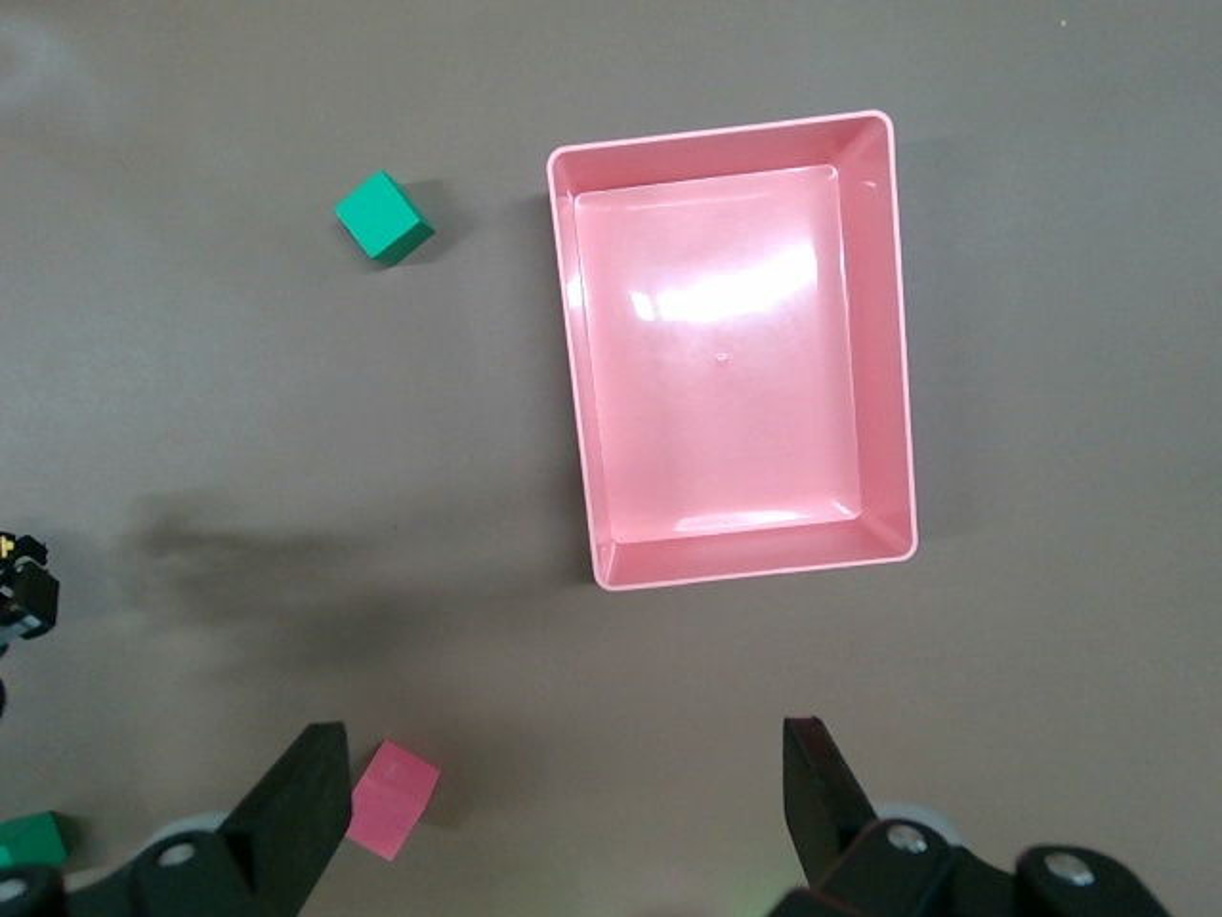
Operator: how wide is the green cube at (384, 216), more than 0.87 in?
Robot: Yes.
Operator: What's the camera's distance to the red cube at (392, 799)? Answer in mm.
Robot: It's about 627 mm away.
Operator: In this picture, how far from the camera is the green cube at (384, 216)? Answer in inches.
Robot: I'd say 22.4 in.
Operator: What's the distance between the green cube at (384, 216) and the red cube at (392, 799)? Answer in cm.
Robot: Roughly 48.2 cm.
